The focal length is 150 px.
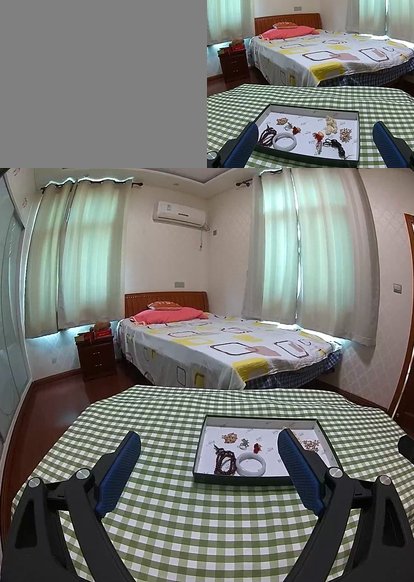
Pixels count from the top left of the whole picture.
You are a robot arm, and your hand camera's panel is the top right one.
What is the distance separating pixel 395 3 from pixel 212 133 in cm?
207.4

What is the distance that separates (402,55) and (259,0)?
2.460 metres

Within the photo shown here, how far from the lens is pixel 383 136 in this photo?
9.3 centimetres

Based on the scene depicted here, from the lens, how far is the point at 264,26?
251.9 centimetres

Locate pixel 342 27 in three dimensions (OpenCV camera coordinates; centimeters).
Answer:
(56.4, -99.8, 253.1)

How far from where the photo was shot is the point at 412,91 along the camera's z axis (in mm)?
1600

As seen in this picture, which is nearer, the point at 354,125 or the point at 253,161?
the point at 253,161

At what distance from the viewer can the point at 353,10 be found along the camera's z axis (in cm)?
208.6

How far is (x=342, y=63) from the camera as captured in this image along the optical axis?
2.983ft

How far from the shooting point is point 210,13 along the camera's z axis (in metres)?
1.895

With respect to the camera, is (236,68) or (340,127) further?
(236,68)

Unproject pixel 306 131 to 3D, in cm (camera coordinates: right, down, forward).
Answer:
(-1.3, 14.9, 46.8)

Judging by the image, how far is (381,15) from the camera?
172.1 cm

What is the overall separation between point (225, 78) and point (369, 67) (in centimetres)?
212.5

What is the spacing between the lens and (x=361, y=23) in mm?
1992

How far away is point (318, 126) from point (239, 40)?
7.257 ft

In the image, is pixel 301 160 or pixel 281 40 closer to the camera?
pixel 301 160
